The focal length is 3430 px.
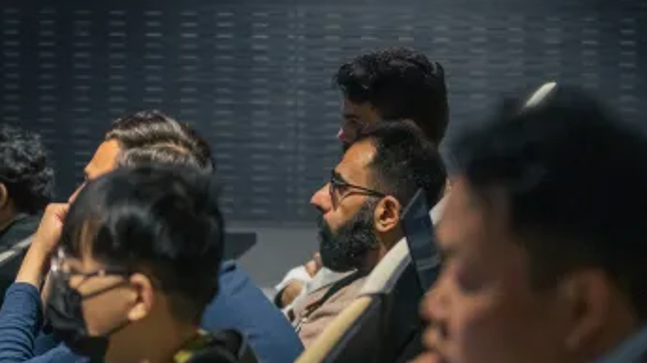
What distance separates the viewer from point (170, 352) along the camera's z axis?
446 centimetres

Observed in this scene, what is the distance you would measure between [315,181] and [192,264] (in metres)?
7.11

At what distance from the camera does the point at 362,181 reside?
6.43 m

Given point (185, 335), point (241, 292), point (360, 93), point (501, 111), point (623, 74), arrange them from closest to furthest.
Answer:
point (501, 111)
point (185, 335)
point (241, 292)
point (360, 93)
point (623, 74)

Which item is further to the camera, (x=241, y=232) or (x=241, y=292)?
(x=241, y=232)

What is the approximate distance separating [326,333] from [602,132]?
1.93 metres

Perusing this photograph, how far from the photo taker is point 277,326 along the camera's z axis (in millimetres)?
5365

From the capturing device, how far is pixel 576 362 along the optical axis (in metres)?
2.47

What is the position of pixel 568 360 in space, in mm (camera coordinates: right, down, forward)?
(178, 129, 2483)

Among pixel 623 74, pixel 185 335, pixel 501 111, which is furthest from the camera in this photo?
pixel 623 74

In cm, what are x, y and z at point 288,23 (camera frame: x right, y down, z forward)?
(-12, -53, 1152)

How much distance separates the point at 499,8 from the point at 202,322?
6.60 meters

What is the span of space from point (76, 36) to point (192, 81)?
0.43 m

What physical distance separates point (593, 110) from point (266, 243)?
913 cm

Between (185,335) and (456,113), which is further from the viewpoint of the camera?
(456,113)

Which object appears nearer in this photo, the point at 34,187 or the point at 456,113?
the point at 34,187

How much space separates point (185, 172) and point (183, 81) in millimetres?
6898

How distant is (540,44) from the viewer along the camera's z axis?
11.4 m

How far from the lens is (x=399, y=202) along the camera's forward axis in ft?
21.2

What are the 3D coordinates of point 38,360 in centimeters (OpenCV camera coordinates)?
(-47, 29, 561)

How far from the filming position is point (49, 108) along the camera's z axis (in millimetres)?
11750

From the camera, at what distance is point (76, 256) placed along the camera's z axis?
183 inches

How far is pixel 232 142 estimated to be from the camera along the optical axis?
11.6 m
